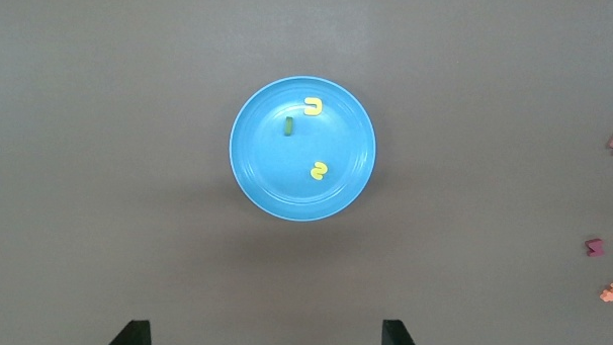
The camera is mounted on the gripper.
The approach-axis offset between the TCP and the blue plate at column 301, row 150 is 15.6 in.
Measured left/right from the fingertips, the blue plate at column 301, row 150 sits 0.9 in to the right.
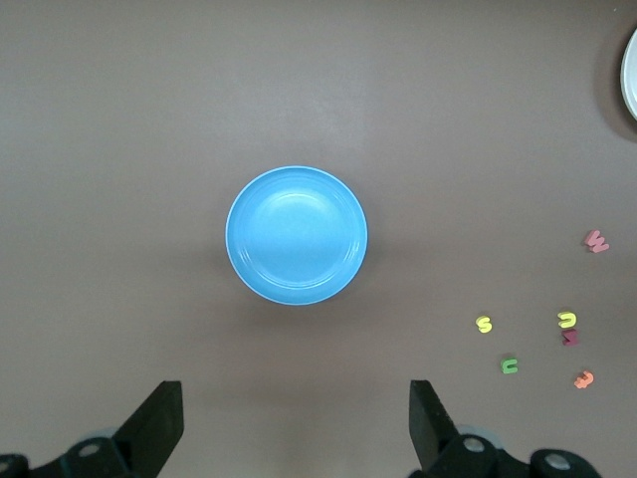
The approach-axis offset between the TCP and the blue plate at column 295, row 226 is 15.7 in.
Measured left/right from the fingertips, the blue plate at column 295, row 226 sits 1.1 in to the left.
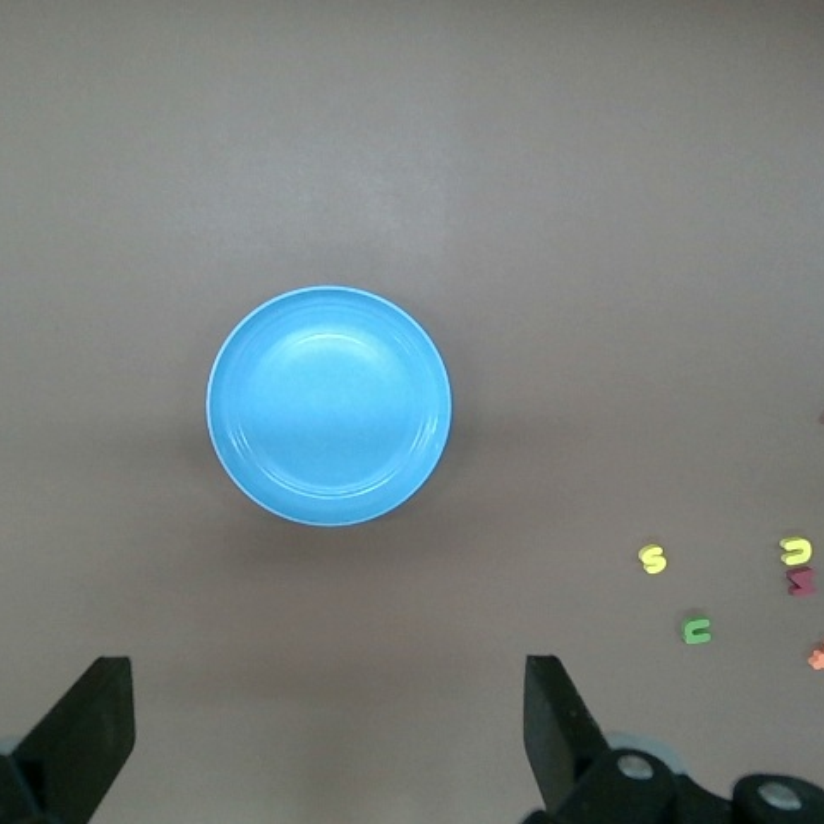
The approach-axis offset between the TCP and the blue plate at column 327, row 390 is 15.7 in.
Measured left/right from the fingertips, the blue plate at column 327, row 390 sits 1.1 in to the left.
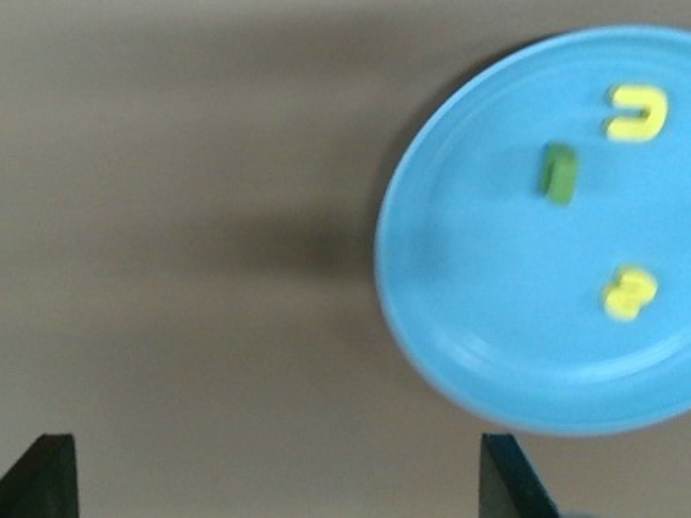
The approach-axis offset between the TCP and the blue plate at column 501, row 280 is 6.6 in.
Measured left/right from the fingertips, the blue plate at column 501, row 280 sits 3.8 in to the right.
